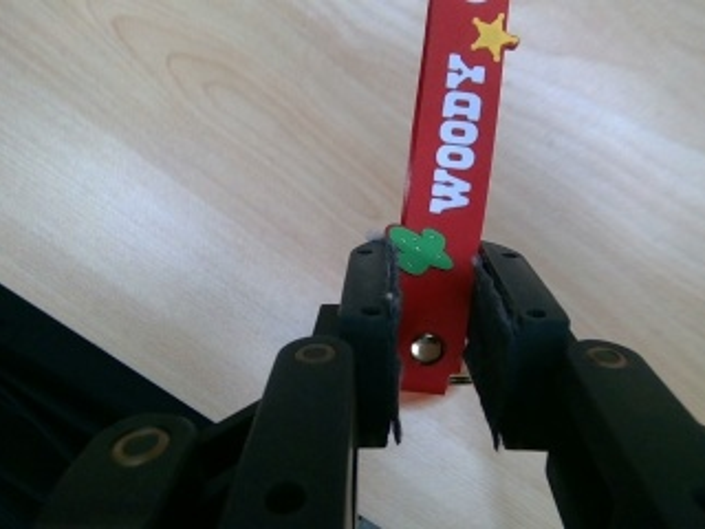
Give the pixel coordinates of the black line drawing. Not in frame.
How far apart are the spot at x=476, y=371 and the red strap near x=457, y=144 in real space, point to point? 4.2cm.
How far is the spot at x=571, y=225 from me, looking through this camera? 23.2cm.
